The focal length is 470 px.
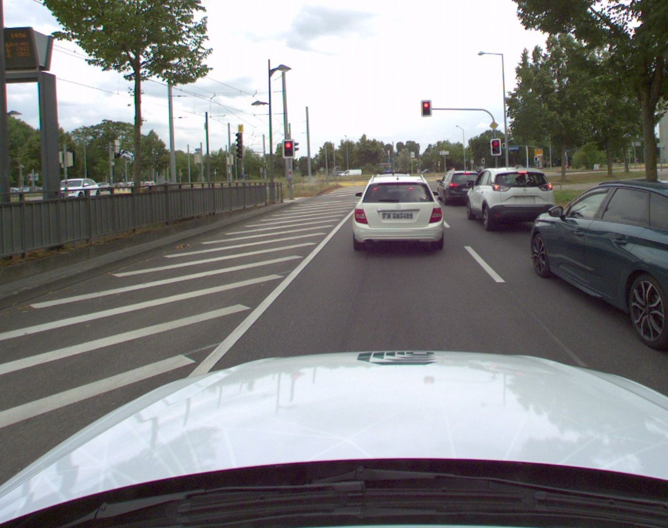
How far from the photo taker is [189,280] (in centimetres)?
728

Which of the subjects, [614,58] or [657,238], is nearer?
[657,238]

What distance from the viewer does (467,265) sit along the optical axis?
757 cm

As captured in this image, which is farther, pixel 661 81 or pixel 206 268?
pixel 661 81

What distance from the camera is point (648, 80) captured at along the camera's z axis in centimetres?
917

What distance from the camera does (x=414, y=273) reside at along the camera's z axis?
735 cm

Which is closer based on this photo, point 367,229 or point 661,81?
point 367,229

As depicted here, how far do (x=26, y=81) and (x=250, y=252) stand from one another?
4.57 meters

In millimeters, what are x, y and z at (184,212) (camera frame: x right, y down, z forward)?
(-3700, -1342, 12390)

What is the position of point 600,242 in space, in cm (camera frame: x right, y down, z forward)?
(280, -20, 467)

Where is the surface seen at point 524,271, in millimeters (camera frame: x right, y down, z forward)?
(2938, 119, 7057)

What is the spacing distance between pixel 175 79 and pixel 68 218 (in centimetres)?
449

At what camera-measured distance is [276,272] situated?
298 inches

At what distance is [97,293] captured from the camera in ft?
22.1

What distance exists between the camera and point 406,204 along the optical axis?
827 centimetres

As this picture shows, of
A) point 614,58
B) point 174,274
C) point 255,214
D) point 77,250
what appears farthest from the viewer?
point 255,214

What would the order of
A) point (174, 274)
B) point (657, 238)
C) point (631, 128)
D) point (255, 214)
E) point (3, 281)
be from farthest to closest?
point (631, 128)
point (255, 214)
point (174, 274)
point (3, 281)
point (657, 238)

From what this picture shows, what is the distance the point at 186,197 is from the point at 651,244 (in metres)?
10.9

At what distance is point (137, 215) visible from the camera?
10259 millimetres

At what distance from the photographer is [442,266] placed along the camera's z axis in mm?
7450

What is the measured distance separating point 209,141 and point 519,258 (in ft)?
32.0

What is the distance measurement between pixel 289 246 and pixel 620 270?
22.3ft

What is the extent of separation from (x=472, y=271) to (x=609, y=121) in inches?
1539
